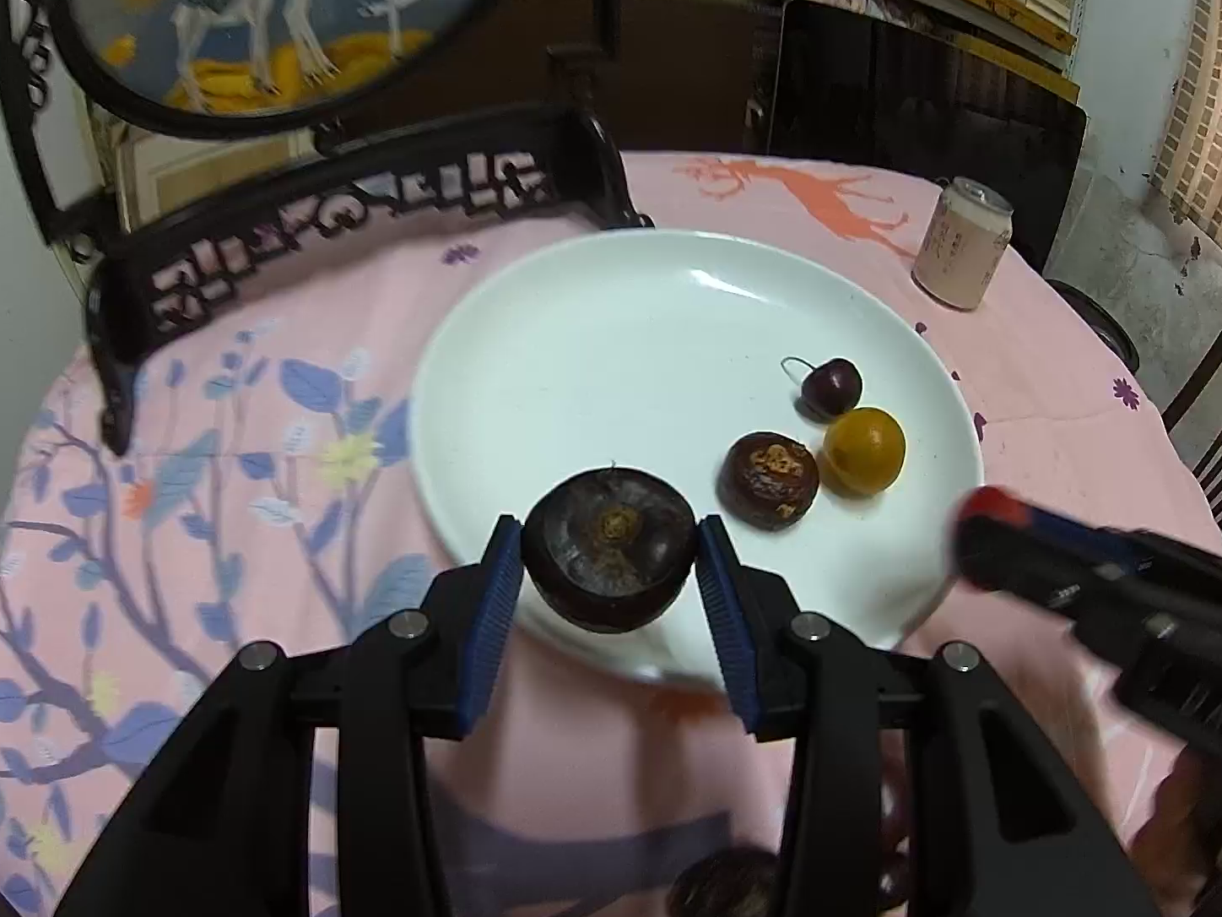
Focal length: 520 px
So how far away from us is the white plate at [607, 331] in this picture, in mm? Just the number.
278
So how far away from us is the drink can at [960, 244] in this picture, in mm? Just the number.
303
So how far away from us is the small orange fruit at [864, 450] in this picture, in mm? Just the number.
193
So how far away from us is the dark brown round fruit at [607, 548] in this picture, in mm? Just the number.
114
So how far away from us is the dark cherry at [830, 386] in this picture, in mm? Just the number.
227
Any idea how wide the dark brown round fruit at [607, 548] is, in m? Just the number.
0.040
